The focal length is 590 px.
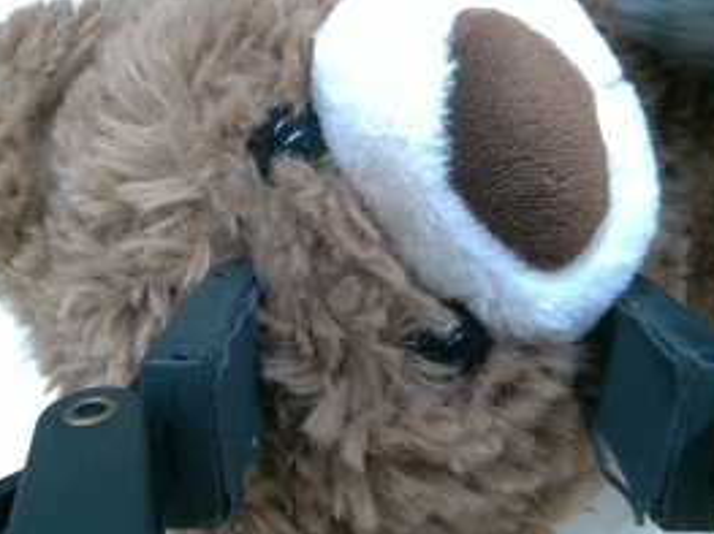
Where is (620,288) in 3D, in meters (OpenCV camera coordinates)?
(0.041, 0.003, 0.091)

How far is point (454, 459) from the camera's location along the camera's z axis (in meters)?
0.092

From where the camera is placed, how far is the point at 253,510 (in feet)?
0.318

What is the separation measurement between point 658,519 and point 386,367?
4.3cm

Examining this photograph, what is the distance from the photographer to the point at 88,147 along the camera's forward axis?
0.112m

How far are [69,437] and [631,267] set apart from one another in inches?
3.18

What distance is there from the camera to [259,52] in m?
0.099

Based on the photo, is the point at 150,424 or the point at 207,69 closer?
the point at 150,424

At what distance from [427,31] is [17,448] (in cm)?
14.5

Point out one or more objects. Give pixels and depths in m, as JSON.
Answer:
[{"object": "muzzle", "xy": [490, 142], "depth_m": 0.085}]

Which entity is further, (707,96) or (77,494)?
(707,96)

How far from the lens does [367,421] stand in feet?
0.306

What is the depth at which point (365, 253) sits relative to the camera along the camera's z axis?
0.093 metres

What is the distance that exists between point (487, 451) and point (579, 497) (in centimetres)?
3.2

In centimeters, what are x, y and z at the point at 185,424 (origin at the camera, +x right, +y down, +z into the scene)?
(-2.2, 2.0, 7.6)

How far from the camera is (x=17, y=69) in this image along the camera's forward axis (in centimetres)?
12.8

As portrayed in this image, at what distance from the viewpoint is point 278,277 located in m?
0.095
